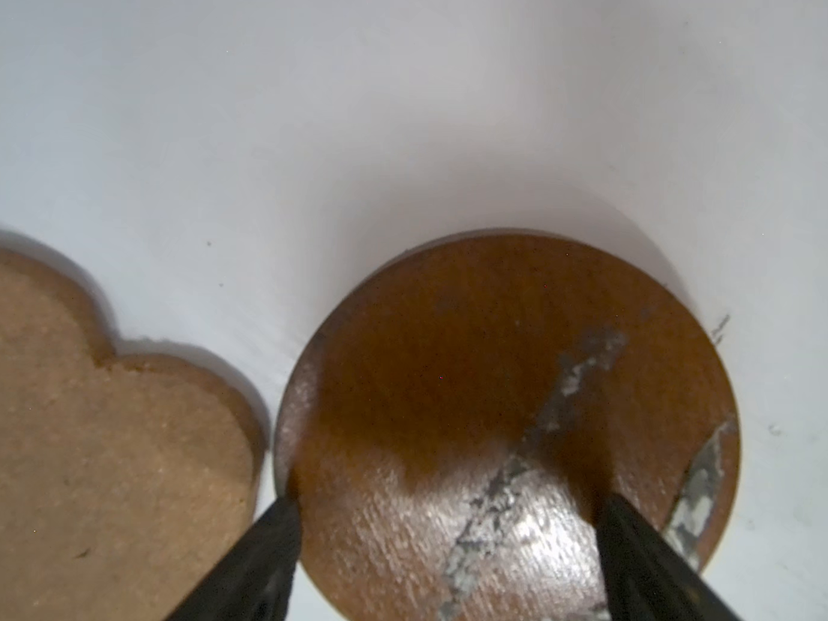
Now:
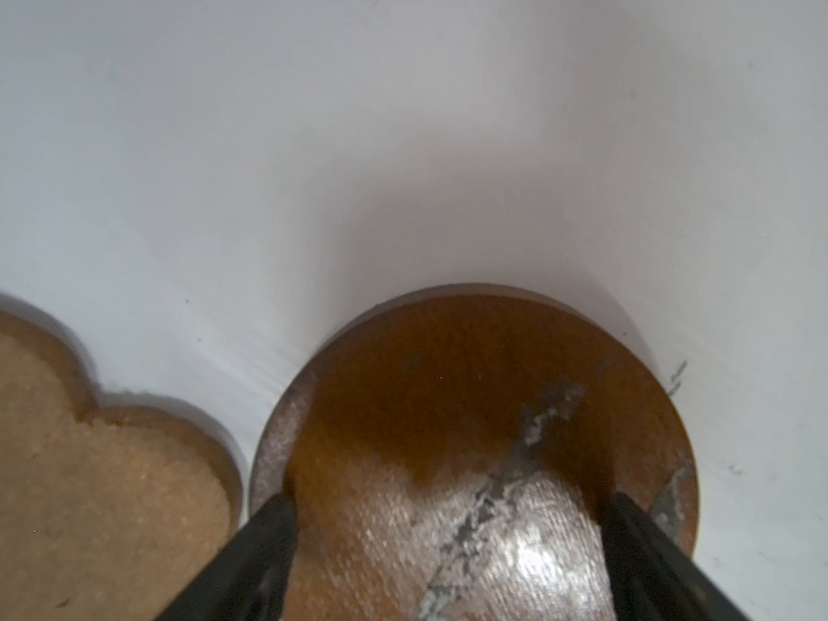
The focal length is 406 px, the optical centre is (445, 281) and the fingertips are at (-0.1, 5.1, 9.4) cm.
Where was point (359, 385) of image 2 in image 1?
[390, 331]
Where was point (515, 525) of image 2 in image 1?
[548, 480]
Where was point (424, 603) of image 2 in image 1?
[452, 558]
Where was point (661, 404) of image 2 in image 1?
[706, 355]
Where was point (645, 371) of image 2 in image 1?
[691, 320]
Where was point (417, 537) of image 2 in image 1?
[446, 490]
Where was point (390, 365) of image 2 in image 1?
[423, 309]
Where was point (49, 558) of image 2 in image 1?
[68, 507]
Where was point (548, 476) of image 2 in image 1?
[584, 429]
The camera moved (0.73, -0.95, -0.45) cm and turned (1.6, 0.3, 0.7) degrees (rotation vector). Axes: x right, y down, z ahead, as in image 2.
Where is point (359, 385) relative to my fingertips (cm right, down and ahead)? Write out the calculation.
In image 1: (390, 331)
Lens distortion: small, but non-square pixels can throw off triangulation
Depth ≈ 9.2 cm
Right of the camera ≈ -1.9 cm
Down from the camera ≈ 2.2 cm
From the fingertips = (right, down, depth) - fingertips = (-1.9, 2.2, 9.2) - (-0.1, 5.1, 9.4) = (-1.8, -2.9, -0.2) cm
Between the fingers? no
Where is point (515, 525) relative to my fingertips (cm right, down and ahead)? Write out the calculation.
In image 1: (548, 480)
Lens distortion: small
Without the rotation = (548, 480) rotated by (-1.6, -0.3, -0.7) degrees = (550, 493)
Disparity in x = 550 - 515 = 35 px
Pixels from centre = 550 - 445 = 105 px
Depth = (focal length * move right - pixels from centre * move ahead) / disparity = (406 * 0.73 - 105 * (-0.45)) / 35 = (296.38 - (-47.25)) / 35 = 343.63 / 35 = 9.8 cm
Right of the camera ≈ 1.7 cm
Down from the camera ≈ 5.5 cm
From the fingertips = (right, down, depth) - fingertips = (1.7, 5.5, 9.8) - (-0.1, 5.1, 9.4) = (1.8, 0.4, 0.4) cm
Between the fingers? yes
